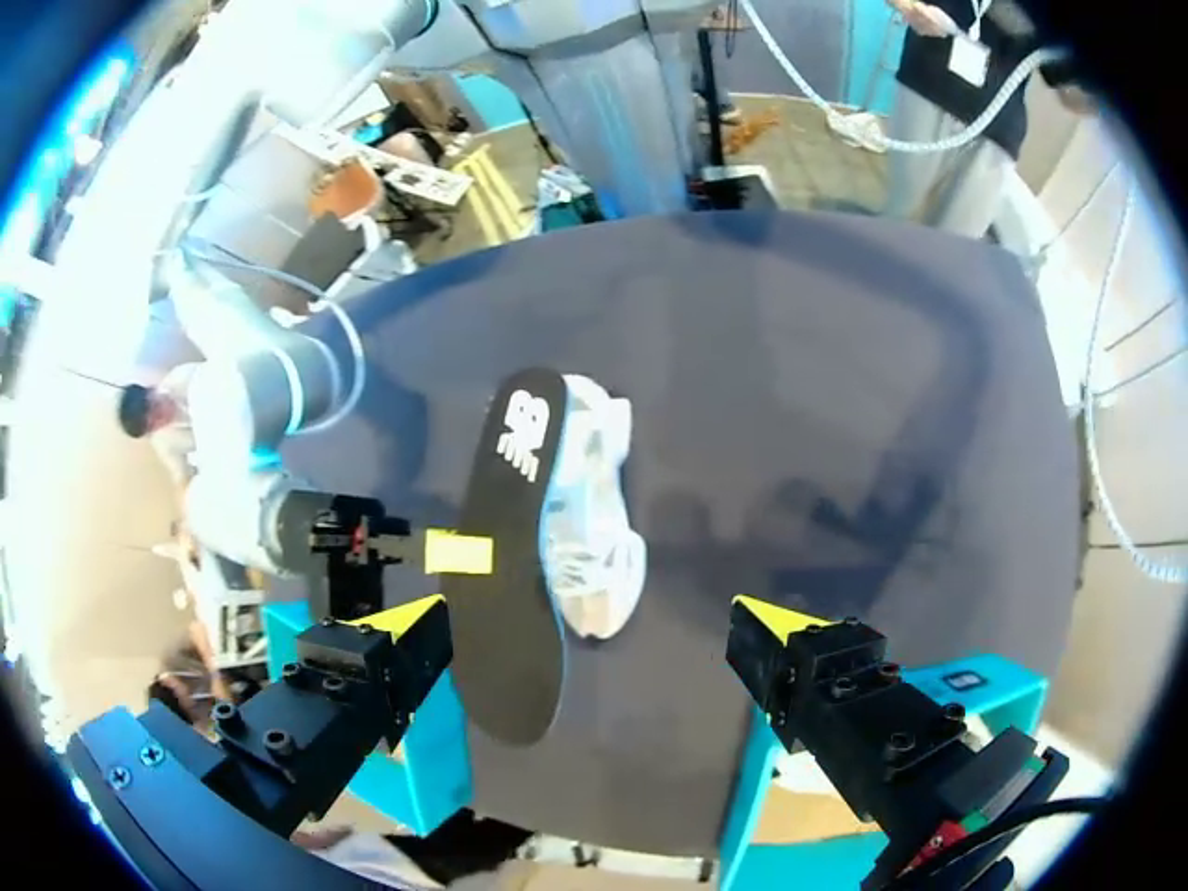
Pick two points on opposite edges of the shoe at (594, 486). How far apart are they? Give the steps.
Actual size ≈ 27.0 cm
Edge pixels: (594, 383), (594, 637)
Apparent size = 637 - 383 = 254 px
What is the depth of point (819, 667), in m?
0.062
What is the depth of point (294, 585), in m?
0.636
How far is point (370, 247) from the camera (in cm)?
122.8
